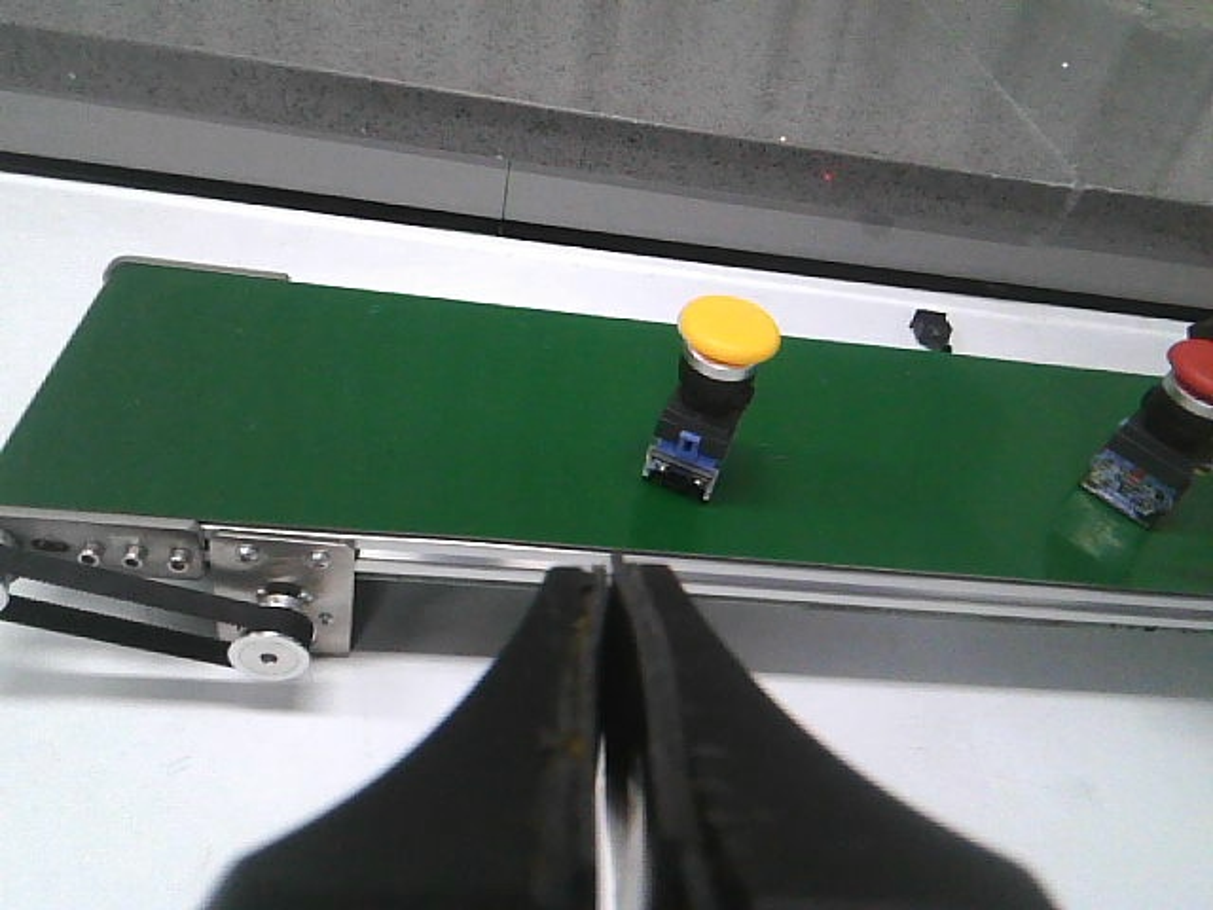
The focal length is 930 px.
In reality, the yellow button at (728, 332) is 3.7 cm wide.
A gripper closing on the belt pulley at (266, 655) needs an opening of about 2.7 cm.
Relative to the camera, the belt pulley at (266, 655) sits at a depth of 33.1 cm.
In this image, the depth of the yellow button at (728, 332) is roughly 33.3 cm.
